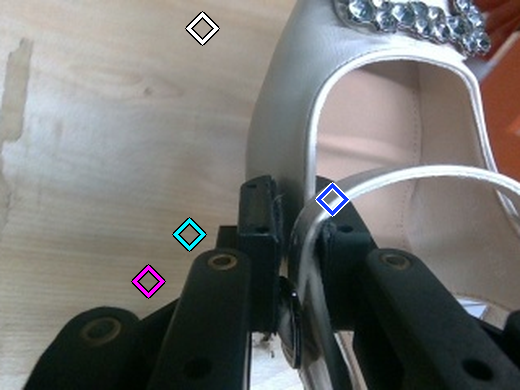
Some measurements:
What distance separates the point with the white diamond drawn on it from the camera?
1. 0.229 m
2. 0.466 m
1.

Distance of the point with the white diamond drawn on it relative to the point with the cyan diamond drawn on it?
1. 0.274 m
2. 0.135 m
2.

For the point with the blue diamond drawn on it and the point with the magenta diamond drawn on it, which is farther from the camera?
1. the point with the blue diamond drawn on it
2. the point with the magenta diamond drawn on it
2.

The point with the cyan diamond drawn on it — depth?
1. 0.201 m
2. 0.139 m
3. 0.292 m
1.

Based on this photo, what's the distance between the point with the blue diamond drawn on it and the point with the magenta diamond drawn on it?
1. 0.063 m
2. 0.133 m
2.

